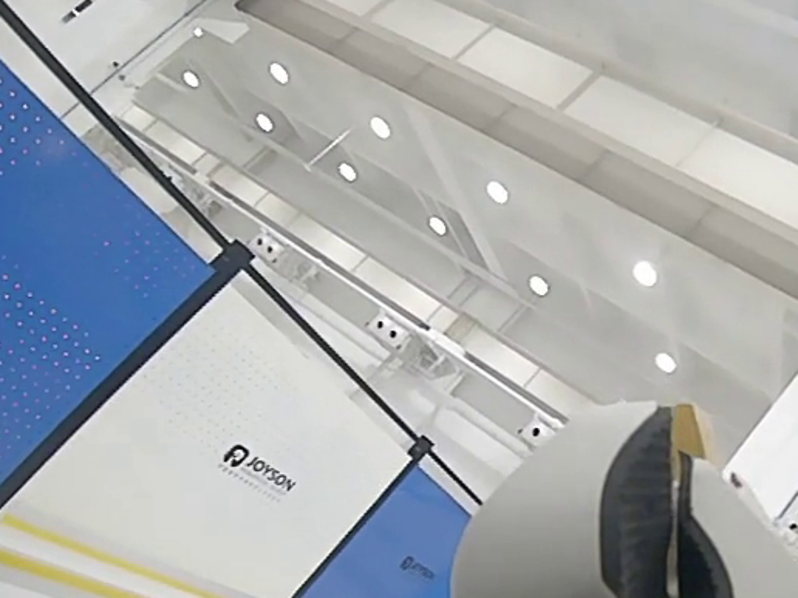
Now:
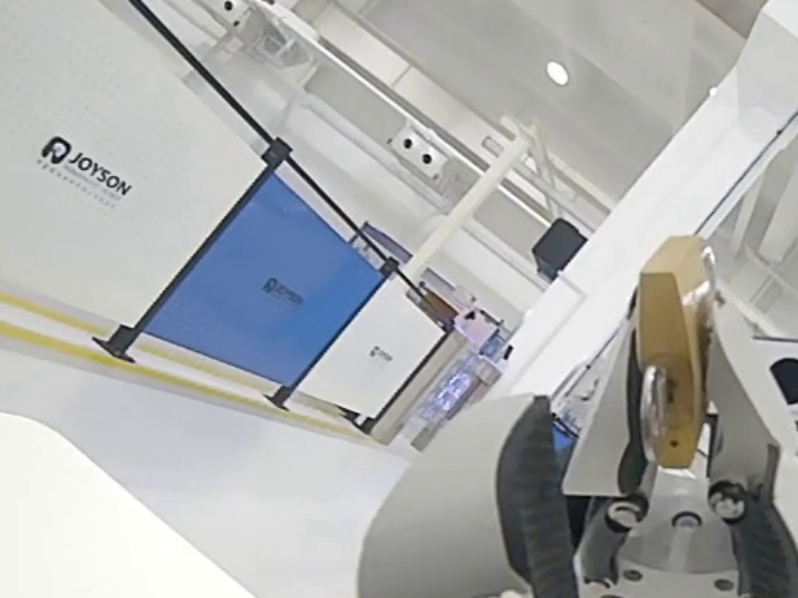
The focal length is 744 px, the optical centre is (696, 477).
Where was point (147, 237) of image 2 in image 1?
[304, 525]
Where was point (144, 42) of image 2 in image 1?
[318, 366]
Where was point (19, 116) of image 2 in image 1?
[208, 429]
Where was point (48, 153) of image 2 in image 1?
[229, 458]
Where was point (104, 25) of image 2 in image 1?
[287, 354]
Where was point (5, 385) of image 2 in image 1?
out of view
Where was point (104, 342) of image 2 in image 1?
out of view
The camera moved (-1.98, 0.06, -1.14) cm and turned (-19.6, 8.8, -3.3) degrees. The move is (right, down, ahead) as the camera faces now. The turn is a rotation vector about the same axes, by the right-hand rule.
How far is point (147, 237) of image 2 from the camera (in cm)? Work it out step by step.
Same point in image 1: (304, 525)
Lens distortion: too large to triangulate
Estimated depth ≈ 281.3 cm
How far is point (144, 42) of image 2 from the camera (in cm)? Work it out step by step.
Same point in image 1: (318, 366)
Lens distortion: too large to triangulate
Estimated depth ≈ 224.8 cm
